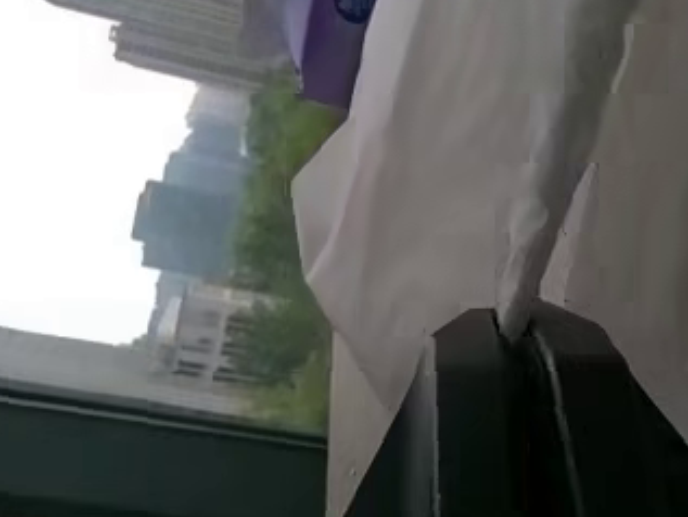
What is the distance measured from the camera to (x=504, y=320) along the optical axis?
86 mm

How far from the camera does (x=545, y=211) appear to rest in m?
0.088

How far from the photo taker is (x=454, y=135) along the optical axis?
0.143 m

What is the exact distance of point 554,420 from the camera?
0.240 feet

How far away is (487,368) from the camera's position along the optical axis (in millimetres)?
76

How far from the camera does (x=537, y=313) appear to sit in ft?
0.281

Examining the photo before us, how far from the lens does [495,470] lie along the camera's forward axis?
6.5 centimetres

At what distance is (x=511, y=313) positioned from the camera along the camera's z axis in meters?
0.085

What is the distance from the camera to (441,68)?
0.148m

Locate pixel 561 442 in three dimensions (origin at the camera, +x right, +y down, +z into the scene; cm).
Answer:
(1.8, 1.5, 7.1)
